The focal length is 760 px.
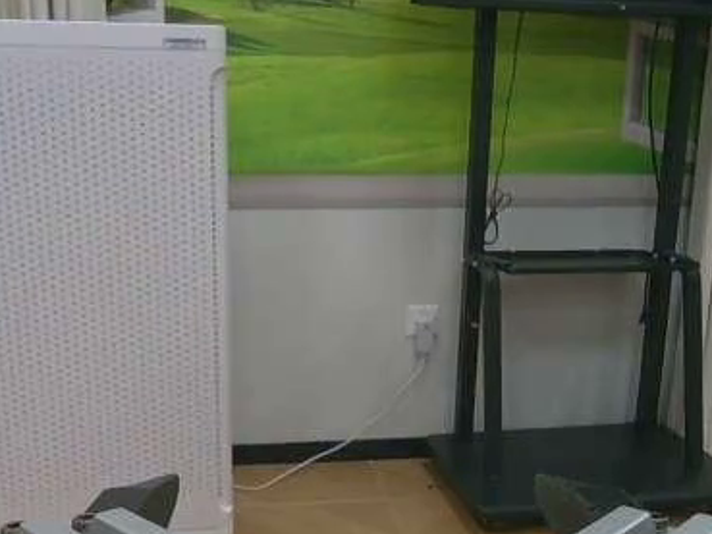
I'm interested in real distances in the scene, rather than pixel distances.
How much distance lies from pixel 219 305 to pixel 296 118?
653 mm

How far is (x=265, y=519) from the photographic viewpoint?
67.51 inches

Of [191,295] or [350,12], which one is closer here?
[191,295]

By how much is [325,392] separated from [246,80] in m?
0.82

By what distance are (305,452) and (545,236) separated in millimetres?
862

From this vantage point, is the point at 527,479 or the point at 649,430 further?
the point at 649,430

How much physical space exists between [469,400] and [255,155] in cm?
81.9

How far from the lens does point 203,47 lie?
1315mm

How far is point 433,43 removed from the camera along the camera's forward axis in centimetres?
189.9

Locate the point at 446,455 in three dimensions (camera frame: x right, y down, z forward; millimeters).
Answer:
(228, 477, 1889)

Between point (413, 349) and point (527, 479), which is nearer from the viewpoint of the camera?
point (527, 479)

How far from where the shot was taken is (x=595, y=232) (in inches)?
80.96

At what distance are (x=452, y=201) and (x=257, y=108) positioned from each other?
0.55 m

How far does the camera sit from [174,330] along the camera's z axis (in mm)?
1386

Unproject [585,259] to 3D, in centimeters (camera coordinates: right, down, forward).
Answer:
(55.0, -1.7, 184.2)

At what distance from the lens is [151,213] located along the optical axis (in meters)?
1.34

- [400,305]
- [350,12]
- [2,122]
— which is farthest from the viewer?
[400,305]

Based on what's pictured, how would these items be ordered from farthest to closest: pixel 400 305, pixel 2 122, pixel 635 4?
1. pixel 400 305
2. pixel 635 4
3. pixel 2 122

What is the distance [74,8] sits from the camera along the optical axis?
160.3 cm

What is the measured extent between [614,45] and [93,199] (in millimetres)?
1366

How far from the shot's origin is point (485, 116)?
181.1cm

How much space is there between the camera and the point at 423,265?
6.536ft

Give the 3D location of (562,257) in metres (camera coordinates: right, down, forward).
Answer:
(0.505, -0.022, 1.882)
